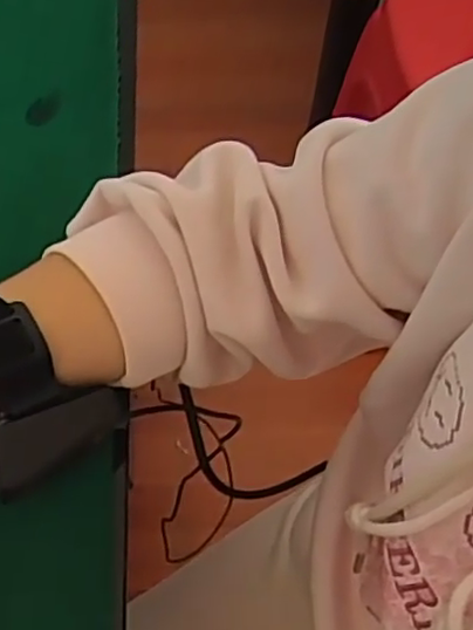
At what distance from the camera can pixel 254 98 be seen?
4.692 ft

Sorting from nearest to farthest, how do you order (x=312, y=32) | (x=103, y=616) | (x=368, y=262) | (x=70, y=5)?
1. (x=368, y=262)
2. (x=103, y=616)
3. (x=70, y=5)
4. (x=312, y=32)

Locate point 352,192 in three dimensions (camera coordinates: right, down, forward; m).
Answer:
(0.054, -0.057, 0.360)

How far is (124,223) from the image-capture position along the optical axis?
39.6 centimetres

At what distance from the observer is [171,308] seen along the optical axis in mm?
388

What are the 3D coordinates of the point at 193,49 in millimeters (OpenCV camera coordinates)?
(-82, -503, 1462)

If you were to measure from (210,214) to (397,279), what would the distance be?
9.6cm

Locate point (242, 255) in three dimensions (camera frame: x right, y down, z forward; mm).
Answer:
(3, -30, 385)

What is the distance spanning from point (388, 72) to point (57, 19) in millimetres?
593

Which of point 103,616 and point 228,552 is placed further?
point 228,552

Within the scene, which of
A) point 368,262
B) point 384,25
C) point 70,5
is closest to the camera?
point 368,262

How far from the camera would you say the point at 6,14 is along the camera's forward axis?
572 millimetres

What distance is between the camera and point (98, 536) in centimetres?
50.0

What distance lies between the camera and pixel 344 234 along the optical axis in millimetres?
365

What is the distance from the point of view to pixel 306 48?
1.414 metres

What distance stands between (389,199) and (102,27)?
0.337 meters

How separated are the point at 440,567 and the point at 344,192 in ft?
0.566

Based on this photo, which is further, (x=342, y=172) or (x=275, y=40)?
(x=275, y=40)

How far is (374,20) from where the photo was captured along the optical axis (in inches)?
39.47

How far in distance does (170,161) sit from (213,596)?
3.043 ft

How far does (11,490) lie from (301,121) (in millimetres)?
1201

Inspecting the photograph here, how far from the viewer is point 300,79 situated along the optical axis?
1.422 metres

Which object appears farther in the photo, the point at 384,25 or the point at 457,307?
the point at 384,25
